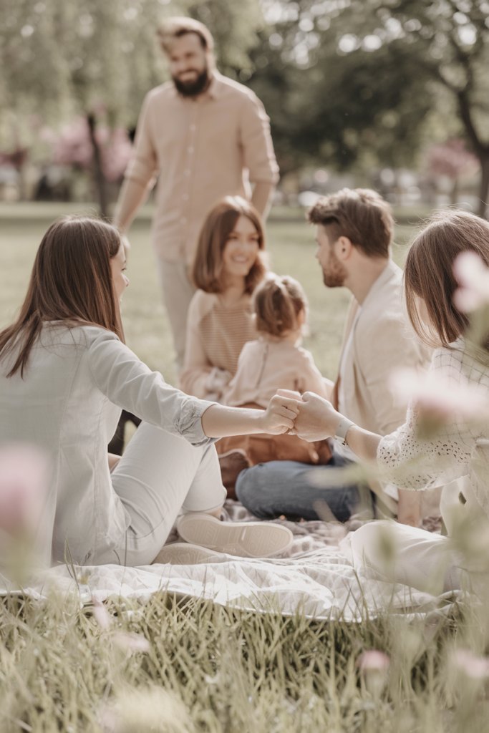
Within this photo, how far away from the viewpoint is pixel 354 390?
3104mm

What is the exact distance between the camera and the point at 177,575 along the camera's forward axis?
2314mm

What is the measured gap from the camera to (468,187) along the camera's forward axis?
58.5 meters

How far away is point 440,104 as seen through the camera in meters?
21.1

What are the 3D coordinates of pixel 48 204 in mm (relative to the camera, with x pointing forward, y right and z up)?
(41469, -11029, 9117)

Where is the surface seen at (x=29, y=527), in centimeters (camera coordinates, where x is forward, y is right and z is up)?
(85, -25, -19)

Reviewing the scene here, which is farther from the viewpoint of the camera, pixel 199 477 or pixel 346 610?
pixel 199 477

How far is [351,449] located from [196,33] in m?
3.22

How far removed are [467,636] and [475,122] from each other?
67.4 ft

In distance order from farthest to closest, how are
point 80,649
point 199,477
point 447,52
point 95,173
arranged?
point 95,173
point 447,52
point 199,477
point 80,649

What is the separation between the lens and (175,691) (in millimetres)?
1598

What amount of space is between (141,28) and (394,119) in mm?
11432

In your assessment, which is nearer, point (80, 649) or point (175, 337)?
point (80, 649)

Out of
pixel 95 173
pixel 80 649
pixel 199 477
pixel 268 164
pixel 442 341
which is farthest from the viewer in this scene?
pixel 95 173

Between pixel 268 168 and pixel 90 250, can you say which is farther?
pixel 268 168

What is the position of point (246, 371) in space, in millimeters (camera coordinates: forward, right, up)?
(3482, 10, -22)

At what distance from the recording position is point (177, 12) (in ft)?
46.4

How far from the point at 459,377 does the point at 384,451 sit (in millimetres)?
279

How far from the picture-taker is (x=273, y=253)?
16.0 metres

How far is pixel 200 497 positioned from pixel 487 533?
1849mm

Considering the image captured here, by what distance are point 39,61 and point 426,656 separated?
46.9 ft

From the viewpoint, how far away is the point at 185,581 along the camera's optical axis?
2.19m

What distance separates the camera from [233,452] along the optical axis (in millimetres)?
3416
